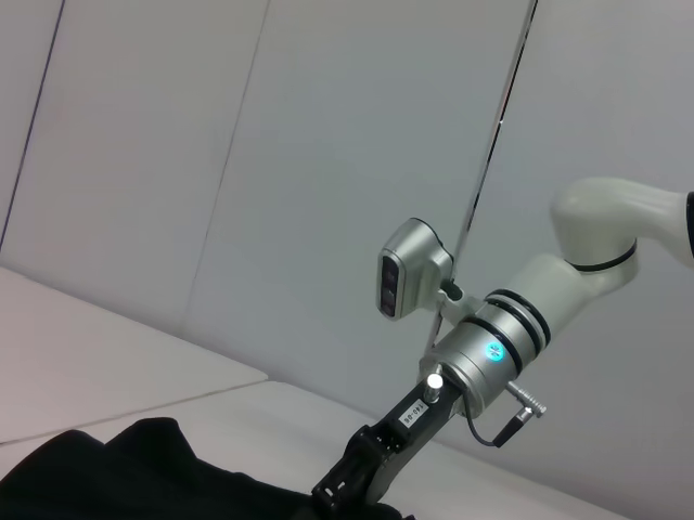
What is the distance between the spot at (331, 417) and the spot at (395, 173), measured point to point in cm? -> 34.0 centimetres
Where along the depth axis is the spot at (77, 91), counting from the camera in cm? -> 109.9 centimetres
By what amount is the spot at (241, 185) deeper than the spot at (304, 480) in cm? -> 38.0 centimetres
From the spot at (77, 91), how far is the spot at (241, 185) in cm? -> 34.6 centimetres
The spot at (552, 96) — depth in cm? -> 84.7 centimetres
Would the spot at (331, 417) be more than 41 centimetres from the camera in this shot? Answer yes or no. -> Yes
